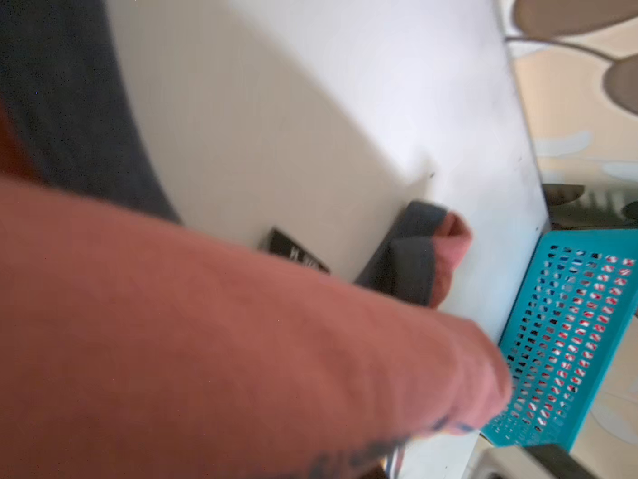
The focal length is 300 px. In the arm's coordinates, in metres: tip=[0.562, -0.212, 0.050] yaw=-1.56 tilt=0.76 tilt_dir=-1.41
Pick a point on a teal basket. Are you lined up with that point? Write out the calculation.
Teal basket: at (589, 270)
Spot straight below the gripper: (236, 399)
Error right in the image ≈ 0.443 m
Error up in the image ≈ -0.045 m (as if seen from straight overhead; perspective puts the point's pixel above the landing spot)
Image right, in the arm's axes = (cos(yaw), sin(yaw)) = (cos(-1.56), sin(-1.56)) = (0.011, -1.000)
Image up, in the arm's axes = (-sin(yaw), cos(yaw)) = (1.000, 0.011)
Move = error right × image right + error up × image up = 0.443 × (0.011, -1.000) + (-0.045) × (1.000, 0.011) = (-0.040, -0.443) m
Goal = tip + move = (0.562, -0.212) + (-0.040, -0.443) = (0.522, -0.655) m
Length of the move = √((-0.040)² + (-0.443)²) = 0.445 m
Lined up (within 0.02 m)? 0.445 ≥ 0.02, so no
